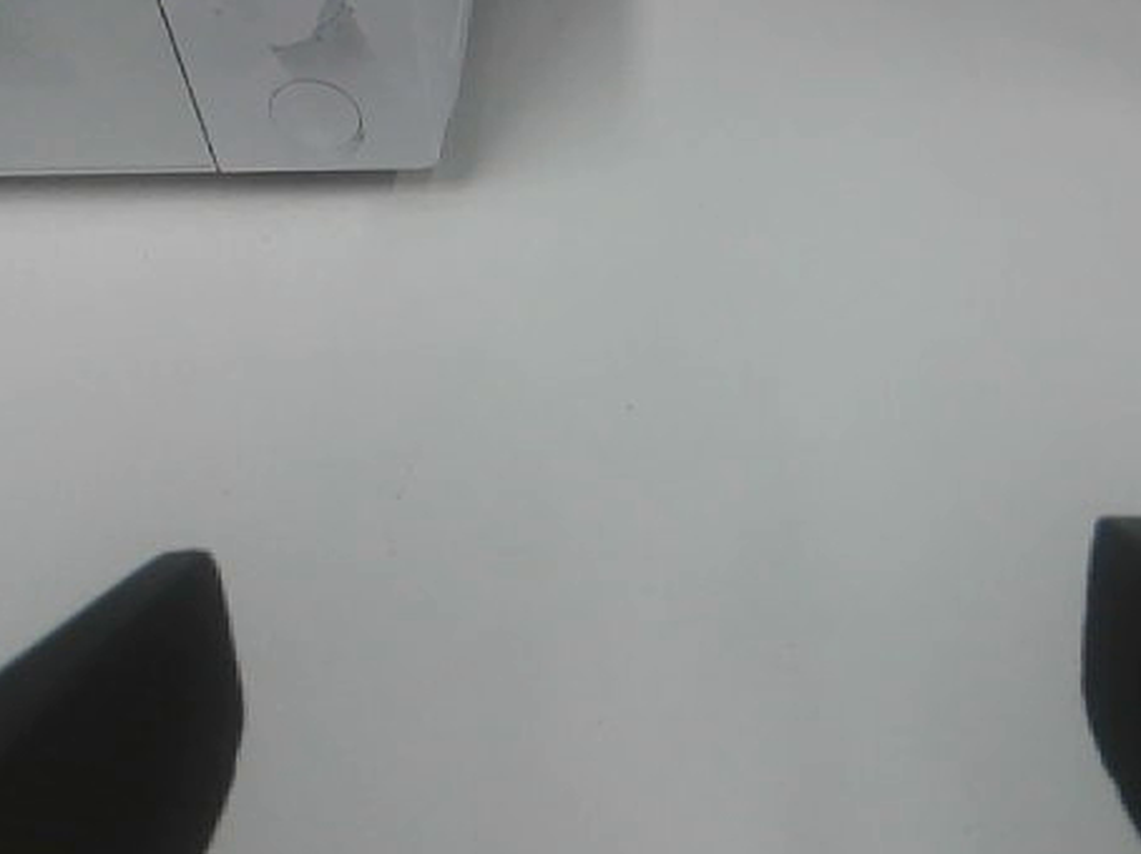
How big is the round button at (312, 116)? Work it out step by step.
True size ~ 3.5 cm
Endpoints: (272, 116), (360, 116)
Size in the image = 360 - 272 = 88 px
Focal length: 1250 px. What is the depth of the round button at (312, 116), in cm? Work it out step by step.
Distance from the camera = focal length * true size / size in the image = 1250 * 3.5 / 88 = 49.7 cm
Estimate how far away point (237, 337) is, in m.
0.47
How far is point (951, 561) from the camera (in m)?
0.41
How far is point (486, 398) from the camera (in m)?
0.46
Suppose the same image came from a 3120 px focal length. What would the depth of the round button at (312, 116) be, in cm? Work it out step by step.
Distance from the camera = focal length * true size / size in the image = 3120 * 3.5 / 88 = 124.1 cm
